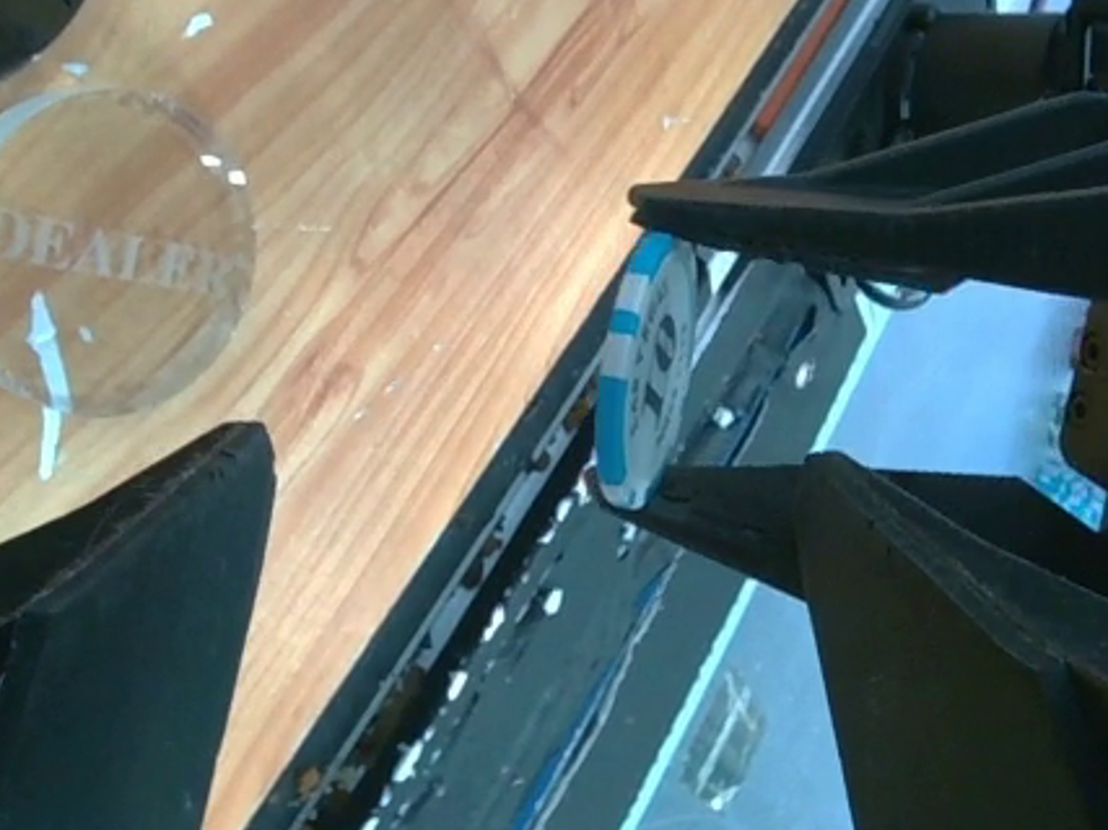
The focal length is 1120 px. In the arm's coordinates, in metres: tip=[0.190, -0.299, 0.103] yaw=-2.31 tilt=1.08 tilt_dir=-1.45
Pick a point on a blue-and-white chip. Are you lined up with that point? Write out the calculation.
Blue-and-white chip: pixel (657, 299)
Where the gripper would land if it went straight down: (154, 367)
Gap right in the image ≈ 0.012 m
Gap up in the image ≈ 0.021 m
Image right, in the arm's axes = (cos(yaw), sin(yaw)) = (cos(-2.31), sin(-2.31)) = (-0.674, -0.739)
Image up, in the arm's axes = (-sin(yaw), cos(yaw)) = (0.739, -0.674)
Move = gap right * image right + gap up * image up = 0.012 * (-0.674, -0.739) + 0.021 * (0.739, -0.674) = (0.007, -0.023) m
Target = tip + move = (0.190, -0.299) + (0.007, -0.023) = (0.197, -0.322) m
Distance to move = sqrt(0.007^2 + (-0.023)^2) = 0.024 m
Lined up (within 0.02 m)? 0.024 >= 0.02, so no
